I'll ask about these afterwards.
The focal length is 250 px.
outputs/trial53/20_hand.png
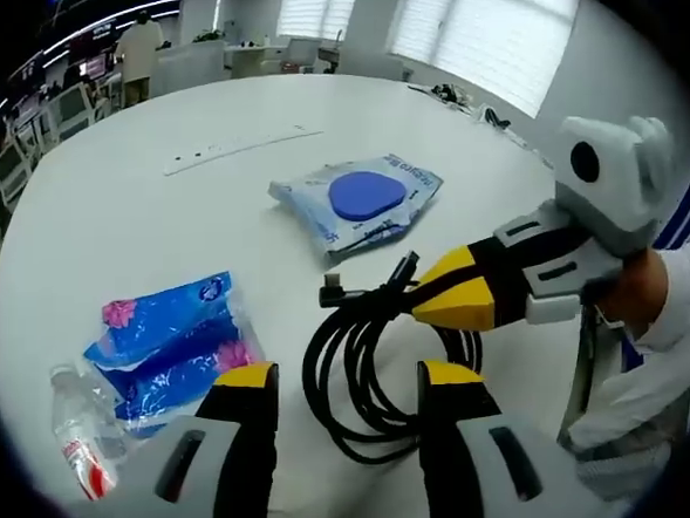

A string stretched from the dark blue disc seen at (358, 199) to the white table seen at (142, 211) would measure 26.6 centimetres.
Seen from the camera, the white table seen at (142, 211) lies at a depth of 21.9 centimetres.
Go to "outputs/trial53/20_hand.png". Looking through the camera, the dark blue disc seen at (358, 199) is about 27.4 centimetres away.
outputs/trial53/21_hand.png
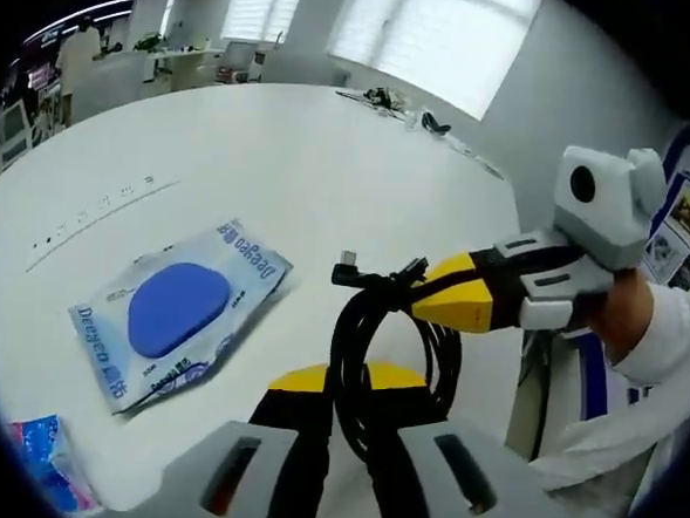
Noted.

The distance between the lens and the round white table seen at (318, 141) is 52.9 centimetres.
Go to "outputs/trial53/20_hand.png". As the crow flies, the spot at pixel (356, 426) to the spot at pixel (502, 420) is 11.7 centimetres.
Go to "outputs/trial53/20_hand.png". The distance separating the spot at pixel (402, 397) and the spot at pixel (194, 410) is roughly 15.0 centimetres.
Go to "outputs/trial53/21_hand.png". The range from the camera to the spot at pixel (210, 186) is 31.4 centimetres.
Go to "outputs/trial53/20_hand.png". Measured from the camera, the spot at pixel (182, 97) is 49.5 centimetres away.
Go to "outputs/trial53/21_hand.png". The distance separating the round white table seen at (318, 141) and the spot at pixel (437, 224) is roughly 32.8 centimetres.
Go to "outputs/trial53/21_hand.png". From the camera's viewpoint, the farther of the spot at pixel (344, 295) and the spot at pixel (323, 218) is the spot at pixel (323, 218).
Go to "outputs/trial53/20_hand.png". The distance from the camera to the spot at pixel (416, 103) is 81.6 centimetres.
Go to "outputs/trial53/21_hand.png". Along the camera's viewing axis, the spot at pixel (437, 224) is 44.9 centimetres out.
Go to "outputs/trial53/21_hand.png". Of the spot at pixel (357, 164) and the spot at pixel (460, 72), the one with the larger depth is the spot at pixel (460, 72).
